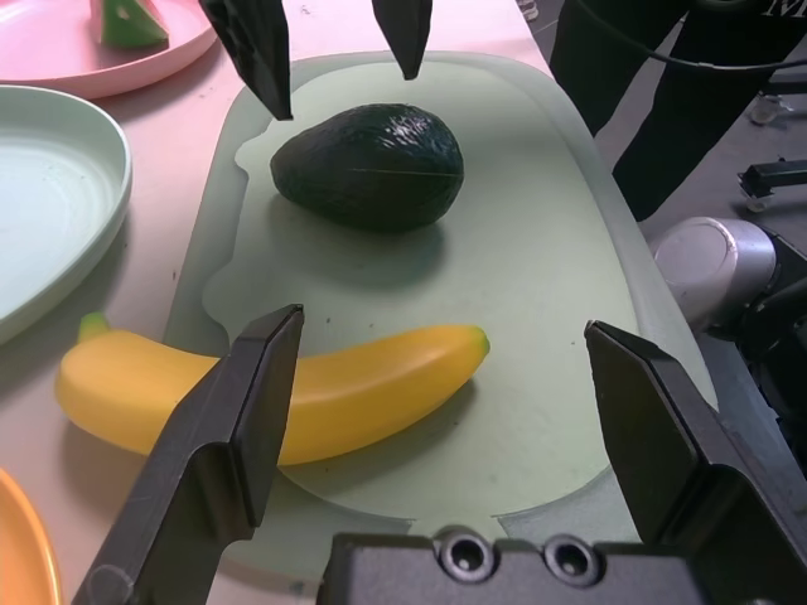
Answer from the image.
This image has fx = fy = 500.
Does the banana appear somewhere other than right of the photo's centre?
Yes.
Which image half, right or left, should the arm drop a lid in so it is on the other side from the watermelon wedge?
Right.
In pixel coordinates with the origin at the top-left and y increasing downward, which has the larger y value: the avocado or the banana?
The banana.
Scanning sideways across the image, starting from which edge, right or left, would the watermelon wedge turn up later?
Right.
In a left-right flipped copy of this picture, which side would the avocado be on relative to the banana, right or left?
Left.
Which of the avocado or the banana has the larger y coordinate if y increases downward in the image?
The banana.
